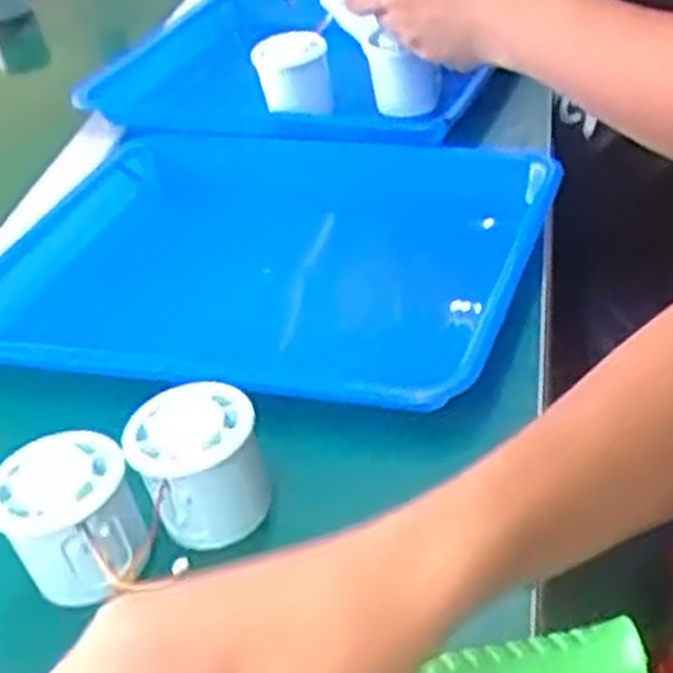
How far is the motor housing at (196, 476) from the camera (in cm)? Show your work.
Edge pixels: (196, 382), (196, 551)
Real size ≈ 7.7 cm
Size in pixels = 551 - 382 = 169 px
Focal length ≈ 1030 px
Depth = focal length * real size / size in pixels = 1030 * 7.7 / 169 = 46.9 cm
